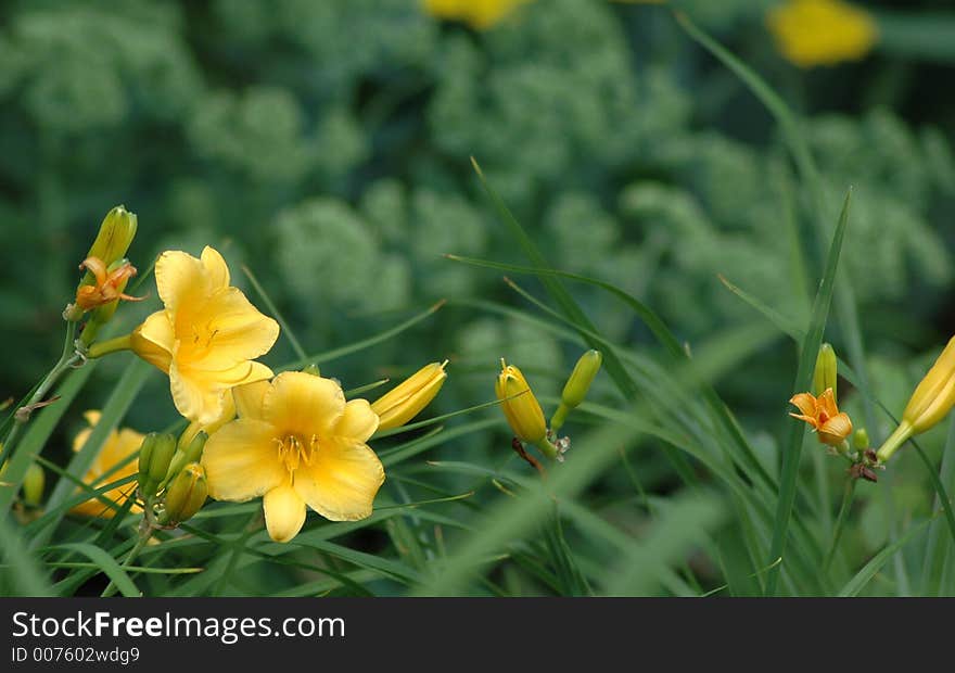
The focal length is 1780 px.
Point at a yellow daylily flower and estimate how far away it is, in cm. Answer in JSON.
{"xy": [295, 452], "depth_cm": 68.8}
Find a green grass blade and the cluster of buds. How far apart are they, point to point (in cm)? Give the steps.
Green grass blade: pixel (805, 383), depth: about 69.1 cm
Cluster of buds: pixel (104, 274), depth: about 67.0 cm
Gap across the image: about 27.1 cm
Depth gap = 69.1 - 67.0 = 2.1 cm
Straight-line distance = sqrt(gap across the image^2 + depth gap^2) = sqrt(27.1^2 + 2.1^2) = 27.2 cm
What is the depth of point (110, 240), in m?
0.687
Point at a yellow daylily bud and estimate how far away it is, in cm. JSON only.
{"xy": [522, 408], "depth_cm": 70.0}
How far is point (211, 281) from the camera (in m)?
0.691
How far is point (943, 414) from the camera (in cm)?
70.9
